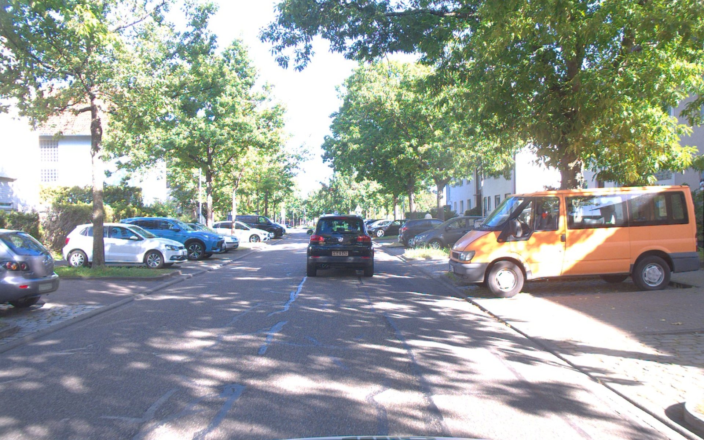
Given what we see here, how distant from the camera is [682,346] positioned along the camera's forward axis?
7.05 m

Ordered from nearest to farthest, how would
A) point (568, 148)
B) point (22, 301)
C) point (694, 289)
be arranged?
point (22, 301) < point (694, 289) < point (568, 148)

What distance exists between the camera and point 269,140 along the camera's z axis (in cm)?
2890

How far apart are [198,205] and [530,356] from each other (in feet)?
181

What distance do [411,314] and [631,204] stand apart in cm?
691

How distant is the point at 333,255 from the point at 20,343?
8.13 metres

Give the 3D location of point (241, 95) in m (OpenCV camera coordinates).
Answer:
(-5.68, -5.63, 29.01)

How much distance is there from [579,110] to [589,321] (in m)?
7.42

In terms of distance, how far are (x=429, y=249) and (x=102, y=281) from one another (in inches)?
520

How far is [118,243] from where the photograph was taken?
1945 cm

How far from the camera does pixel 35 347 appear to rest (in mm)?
7979

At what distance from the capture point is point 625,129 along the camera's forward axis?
41.2ft

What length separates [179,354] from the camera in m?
6.92

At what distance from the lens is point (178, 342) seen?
7707 millimetres

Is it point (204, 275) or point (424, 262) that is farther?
point (424, 262)

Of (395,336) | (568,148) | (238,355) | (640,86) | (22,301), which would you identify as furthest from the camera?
(568,148)

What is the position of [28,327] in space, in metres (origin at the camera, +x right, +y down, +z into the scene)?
(-5.04, 1.62, 9.04)

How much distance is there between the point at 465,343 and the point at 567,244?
5.32 meters

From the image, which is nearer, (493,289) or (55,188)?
(493,289)

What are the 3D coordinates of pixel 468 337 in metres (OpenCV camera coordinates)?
(1.46, 1.51, 7.79)

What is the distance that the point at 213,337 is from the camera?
794 centimetres

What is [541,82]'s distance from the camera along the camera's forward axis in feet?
46.9

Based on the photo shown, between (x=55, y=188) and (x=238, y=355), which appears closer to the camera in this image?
(x=238, y=355)
